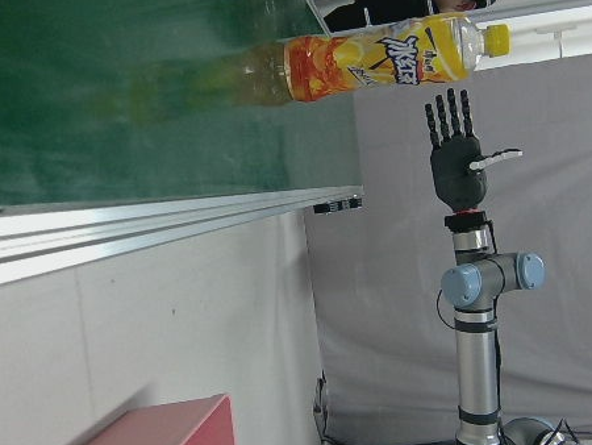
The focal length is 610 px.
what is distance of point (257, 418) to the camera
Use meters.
~1.083m.

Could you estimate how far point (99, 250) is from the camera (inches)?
~8.6in.

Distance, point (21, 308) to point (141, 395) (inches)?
~8.9in.

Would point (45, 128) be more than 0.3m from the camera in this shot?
No.

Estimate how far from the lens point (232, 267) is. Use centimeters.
~102.4cm.

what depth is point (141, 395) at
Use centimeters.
~66.8cm.

